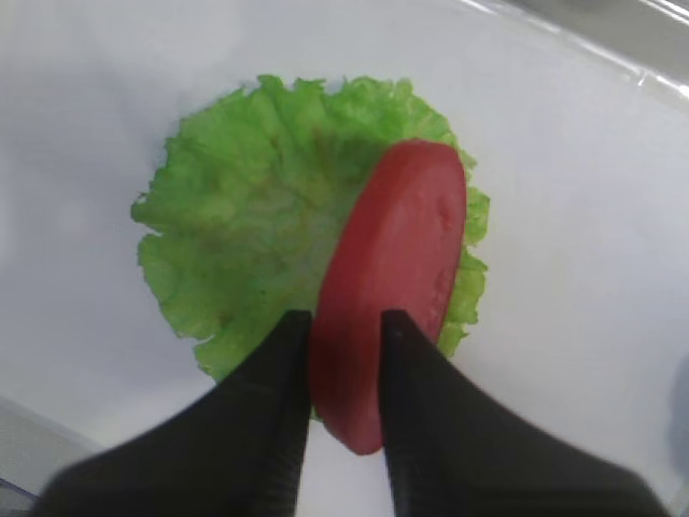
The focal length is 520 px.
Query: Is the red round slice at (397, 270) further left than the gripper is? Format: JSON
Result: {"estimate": false}
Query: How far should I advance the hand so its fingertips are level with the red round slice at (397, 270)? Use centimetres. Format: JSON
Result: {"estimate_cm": 1.9}
